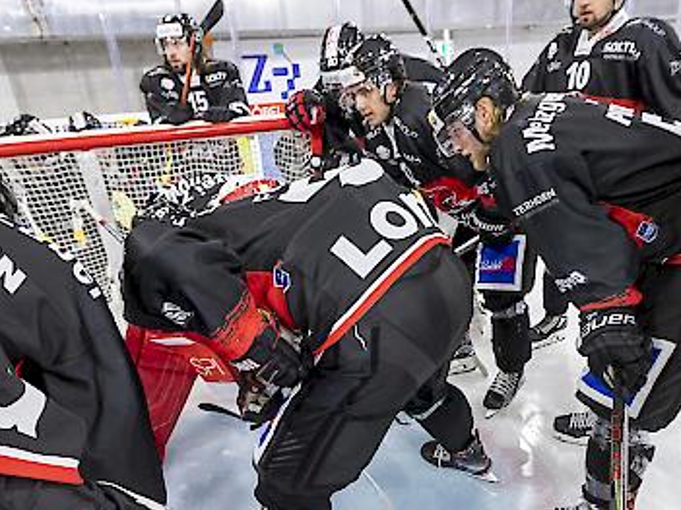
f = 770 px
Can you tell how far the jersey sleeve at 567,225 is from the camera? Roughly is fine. 170 cm
